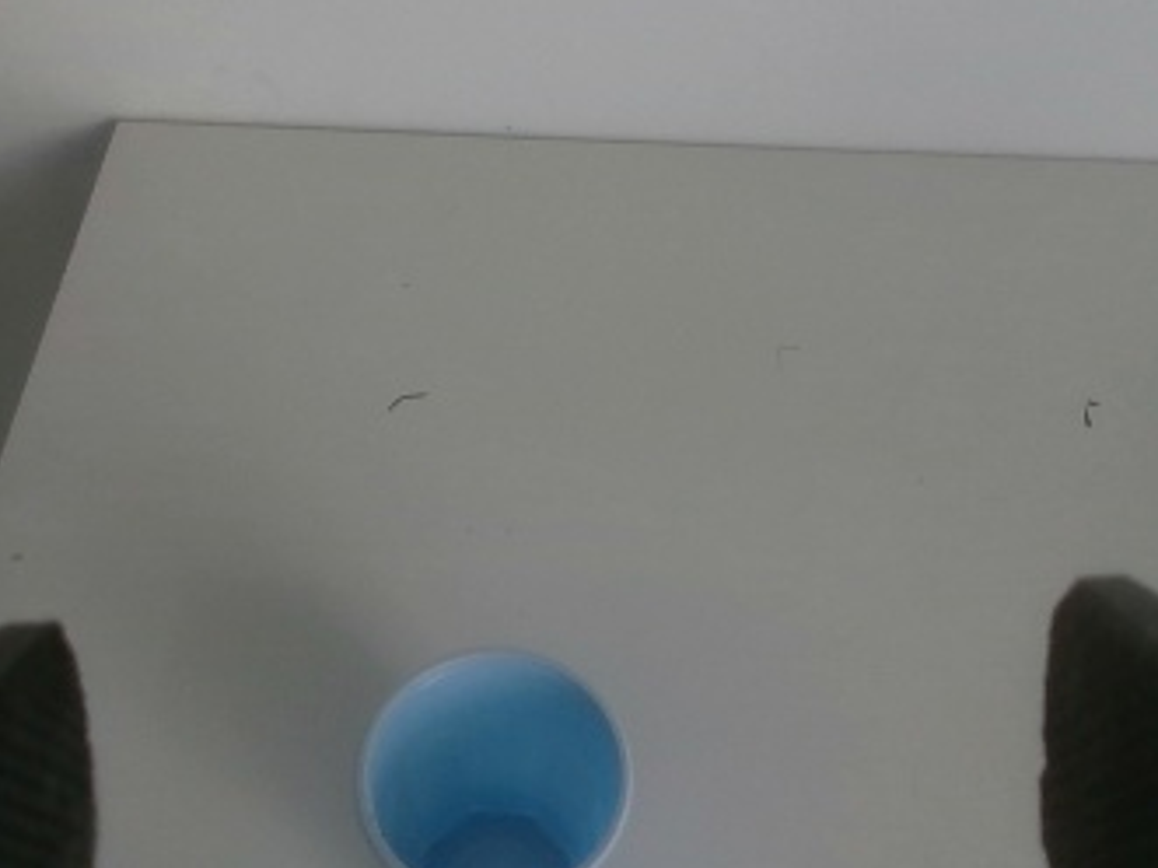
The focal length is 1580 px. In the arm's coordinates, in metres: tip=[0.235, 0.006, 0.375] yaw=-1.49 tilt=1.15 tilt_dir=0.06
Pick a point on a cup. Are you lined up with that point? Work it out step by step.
Cup: pixel (498, 775)
Spot straight below the gripper: below the picture
Gap right in the picture ≈ -0.010 m
Gap up in the picture ≈ 0.161 m
Picture right, in the arm's axes = (cos(yaw), sin(yaw)) = (cos(-1.49), sin(-1.49)) = (0.081, -0.997)
Picture up, in the arm's axes = (-sin(yaw), cos(yaw)) = (0.997, 0.081)
Move = gap right × picture right + gap up × picture up = -0.010 × (0.081, -0.997) + 0.161 × (0.997, 0.081) = (0.160, 0.023) m
Target = tip + move = (0.235, 0.006) + (0.160, 0.023) = (0.395, 0.029) m
Distance to move = √(0.160² + 0.023²) = 0.162 m
Lined up (within 0.02 m)? 0.162 ≥ 0.02, so no
